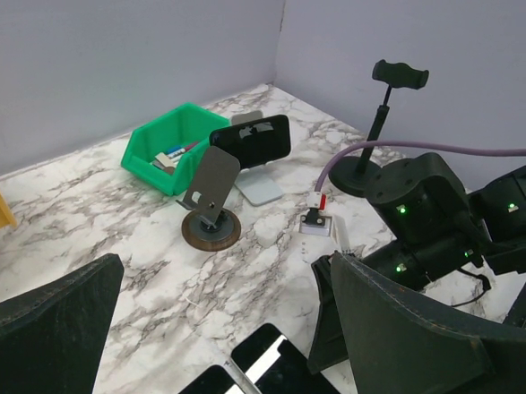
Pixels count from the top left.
Question: Please tell me the depth of the phone stand near (202, 235) as seen from the camera. Reply in plain English.
Answer: The phone stand near (202, 235) sits about 537mm away.

Question: Give the horizontal offset in the image from the fingertips to the phone stand near (202, 235). Reply in plain English.
Answer: That's 54mm left.

